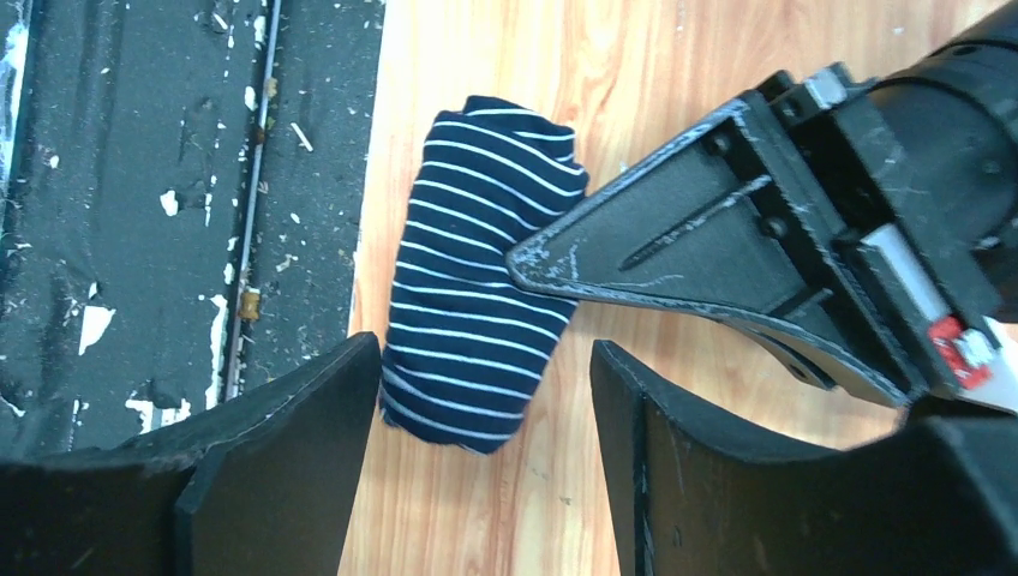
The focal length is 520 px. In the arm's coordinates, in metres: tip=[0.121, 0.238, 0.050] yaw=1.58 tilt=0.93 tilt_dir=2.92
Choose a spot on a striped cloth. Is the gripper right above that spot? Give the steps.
Striped cloth: at (475, 330)
Spot straight below the gripper: (475, 344)
Error right in the picture ≈ 0.000 m
Error up in the picture ≈ 0.004 m
Picture right, in the arm's axes = (cos(yaw), sin(yaw)) = (cos(1.58), sin(1.58)) = (-0.009, 1.000)
Picture up, in the arm's axes = (-sin(yaw), cos(yaw)) = (-1.000, -0.009)
Move = error right × picture right + error up × picture up = 0.000 × (-0.009, 1.000) + 0.004 × (-1.000, -0.009) = (-0.004, 0.000) m
Goal = tip + move = (0.121, 0.238) + (-0.004, 0.000) = (0.117, 0.238) m
Distance to move = √((-0.004)² + 0.000²) = 0.004 m
Lined up (within 0.02 m)? 0.004 < 0.02, so yes
